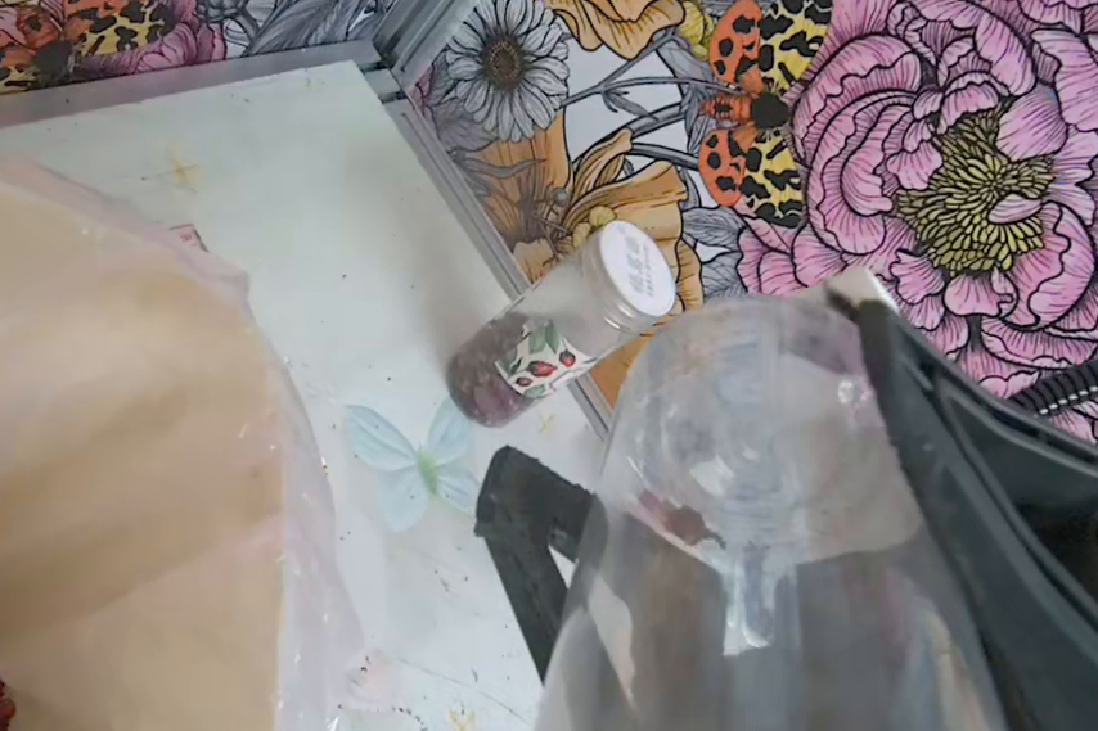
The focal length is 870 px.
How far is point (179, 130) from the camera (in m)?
0.575
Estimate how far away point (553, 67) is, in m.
0.717
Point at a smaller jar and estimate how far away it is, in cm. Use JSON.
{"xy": [606, 296], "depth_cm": 52.2}
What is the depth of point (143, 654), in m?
0.210
